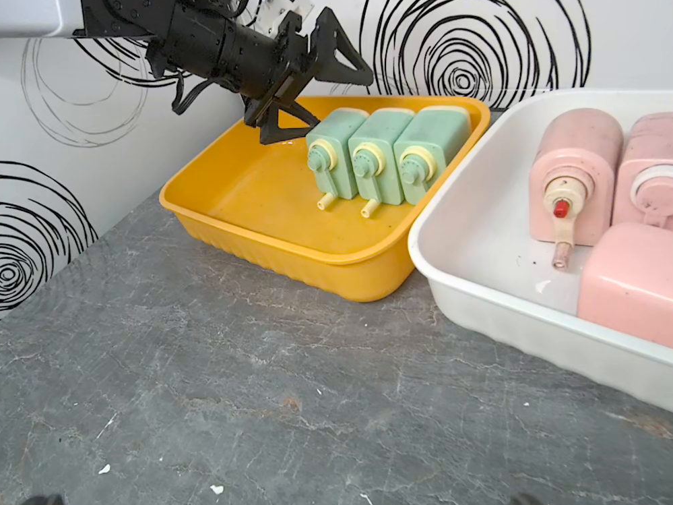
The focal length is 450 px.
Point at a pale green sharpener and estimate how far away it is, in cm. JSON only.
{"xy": [436, 136], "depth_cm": 42.5}
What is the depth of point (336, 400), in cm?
36.1
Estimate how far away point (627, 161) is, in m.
0.317
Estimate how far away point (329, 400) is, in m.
0.363
